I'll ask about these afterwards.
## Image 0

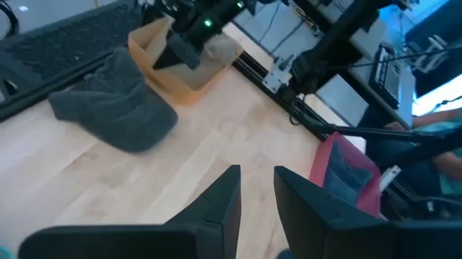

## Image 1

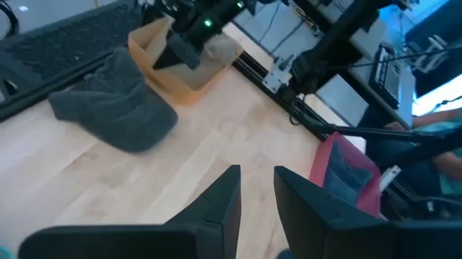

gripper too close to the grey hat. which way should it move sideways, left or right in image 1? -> right
